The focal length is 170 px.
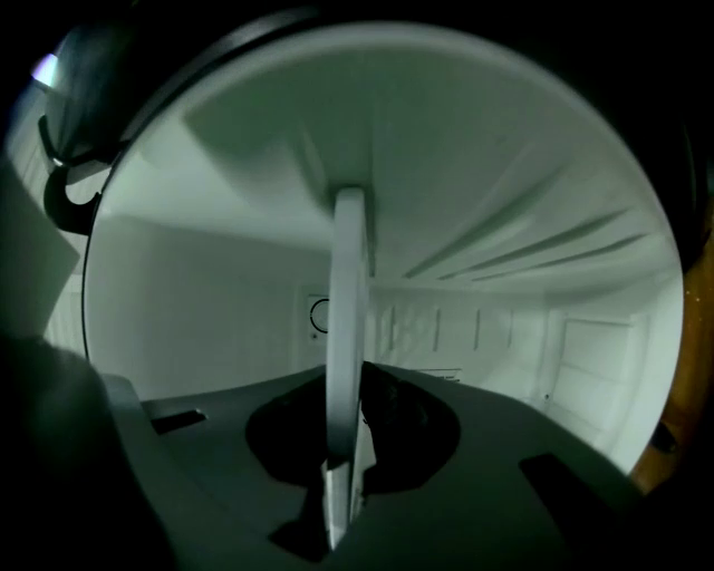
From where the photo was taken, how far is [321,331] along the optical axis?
0.703 feet

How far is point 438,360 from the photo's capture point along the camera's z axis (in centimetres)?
20.6
